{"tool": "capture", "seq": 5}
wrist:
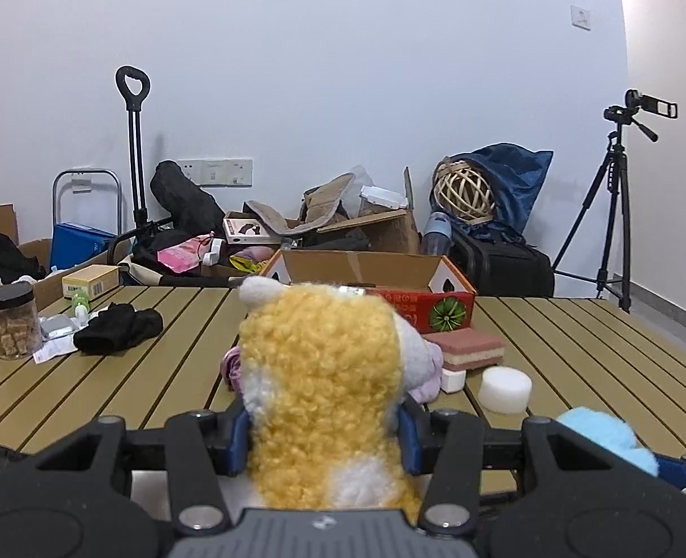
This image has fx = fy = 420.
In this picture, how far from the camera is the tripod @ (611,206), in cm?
113.0 cm from the camera.
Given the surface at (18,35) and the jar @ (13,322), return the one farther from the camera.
The surface at (18,35) is further away.
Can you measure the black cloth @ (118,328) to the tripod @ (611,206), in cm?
They're about 135.1 cm apart.
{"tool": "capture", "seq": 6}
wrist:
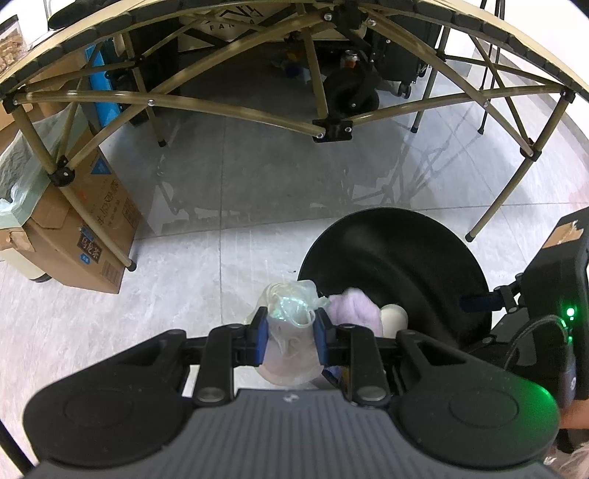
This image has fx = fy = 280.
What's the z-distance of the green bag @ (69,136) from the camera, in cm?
Estimated at 31.4 cm.
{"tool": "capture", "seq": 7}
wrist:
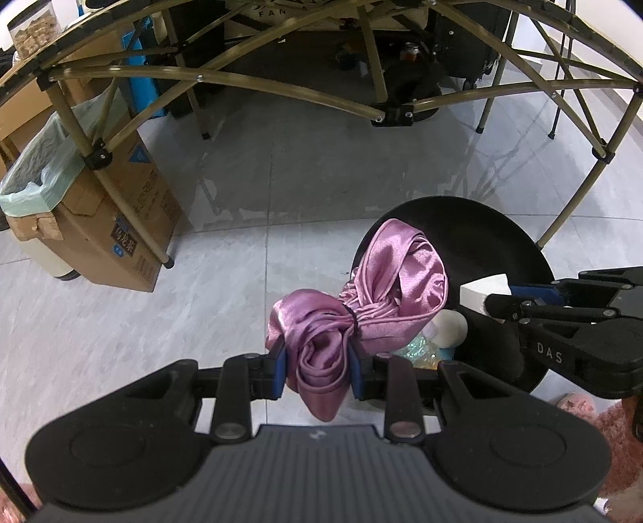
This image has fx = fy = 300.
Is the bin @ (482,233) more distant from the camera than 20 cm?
Yes
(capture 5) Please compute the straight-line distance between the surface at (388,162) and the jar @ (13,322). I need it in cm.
Roughly 117.6 cm.
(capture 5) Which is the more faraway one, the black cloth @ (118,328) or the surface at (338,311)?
the black cloth @ (118,328)
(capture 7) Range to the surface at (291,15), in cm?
It's 56.2 cm away.
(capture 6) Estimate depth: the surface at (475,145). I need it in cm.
It's about 81.7 cm away.
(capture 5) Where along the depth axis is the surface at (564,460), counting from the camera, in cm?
Maybe 8.5 cm.
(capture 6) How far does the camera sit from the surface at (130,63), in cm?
47.8 cm from the camera.
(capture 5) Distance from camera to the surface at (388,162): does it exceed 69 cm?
Yes
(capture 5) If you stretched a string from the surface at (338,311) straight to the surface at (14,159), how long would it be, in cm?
About 178.9 cm apart.
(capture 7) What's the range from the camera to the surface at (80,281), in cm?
That's 58.6 cm.
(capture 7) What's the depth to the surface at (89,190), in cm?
Close to 34.4 cm.
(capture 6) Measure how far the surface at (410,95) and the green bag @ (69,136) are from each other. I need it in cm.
Roughly 117.1 cm in a straight line.
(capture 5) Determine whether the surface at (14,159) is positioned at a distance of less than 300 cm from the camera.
Yes
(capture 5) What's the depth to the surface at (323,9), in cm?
I'd say 120.2 cm.
